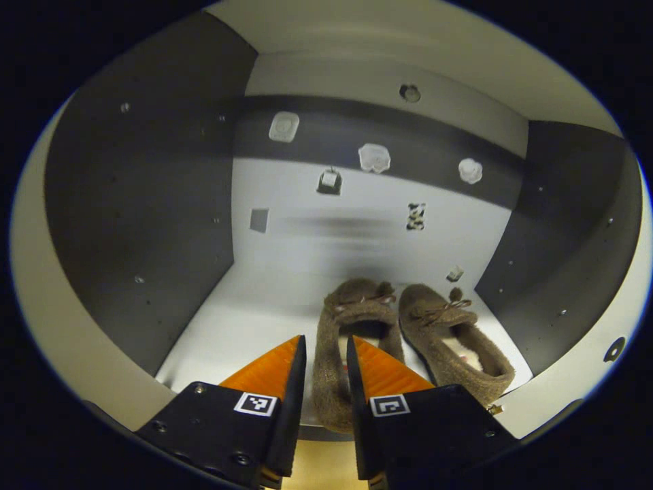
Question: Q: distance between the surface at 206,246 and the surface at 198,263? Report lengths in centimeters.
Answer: ~2.9 cm.

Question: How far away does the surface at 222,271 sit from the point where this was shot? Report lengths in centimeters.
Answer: ~30.1 cm.

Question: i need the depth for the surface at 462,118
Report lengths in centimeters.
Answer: ~22.2 cm.

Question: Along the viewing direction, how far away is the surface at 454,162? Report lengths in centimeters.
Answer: ~25.7 cm.

